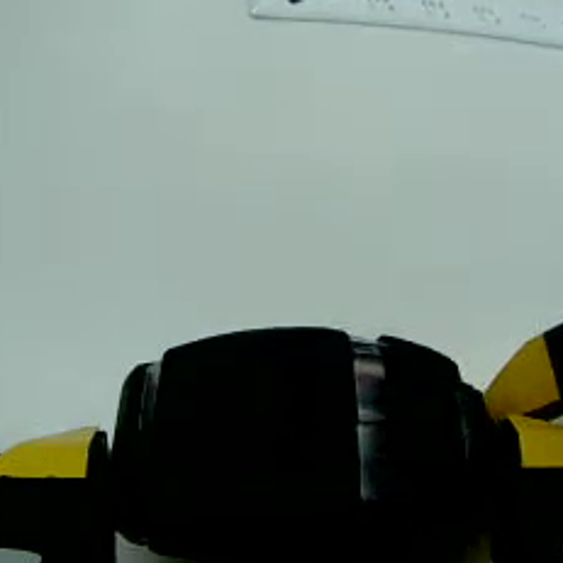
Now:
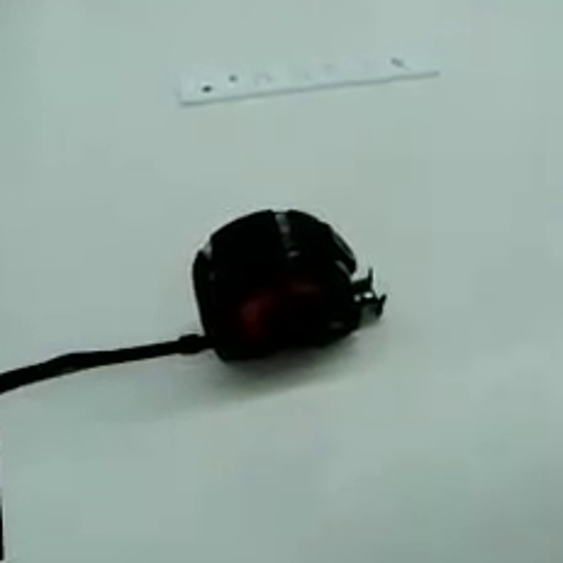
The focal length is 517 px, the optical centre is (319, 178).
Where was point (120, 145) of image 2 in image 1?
[131, 61]
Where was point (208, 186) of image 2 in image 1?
[240, 157]
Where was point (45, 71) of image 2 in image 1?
out of view
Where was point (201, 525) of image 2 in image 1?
out of view
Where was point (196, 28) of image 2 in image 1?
out of view
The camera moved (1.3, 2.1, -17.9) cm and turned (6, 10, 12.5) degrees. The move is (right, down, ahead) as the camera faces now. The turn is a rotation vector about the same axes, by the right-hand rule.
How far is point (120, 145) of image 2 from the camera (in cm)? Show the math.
In image 1: (131, 61)
Lens distortion: too large to triangulate
Depth by eye ≈ 44.2 cm
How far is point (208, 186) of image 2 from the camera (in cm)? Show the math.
In image 1: (240, 157)
Lens distortion: small
With the camera's turn undone = (240, 157) rotated by (-6, -10, -12.5) degrees = (148, 240)
Parallax in x = 148 - 208 = -60 px
Pixels from centre = 148 - 319 = -171 px
Depth = (focal length · move right - pixels from centre · move ahead) / parallax = (517 · 1.3 - (-171) · (-17.9)) / (-60) = (672.1 - 3060.9) / (-60) = -2388.8 / (-60) = 39.8 cm
